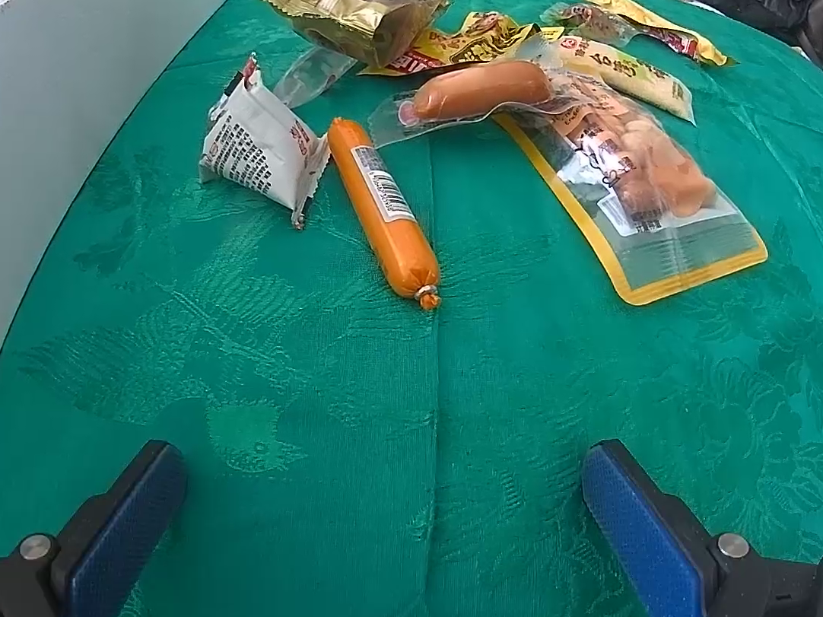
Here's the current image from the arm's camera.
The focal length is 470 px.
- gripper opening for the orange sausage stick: 1.6 cm.
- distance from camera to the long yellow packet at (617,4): 32.6 cm.
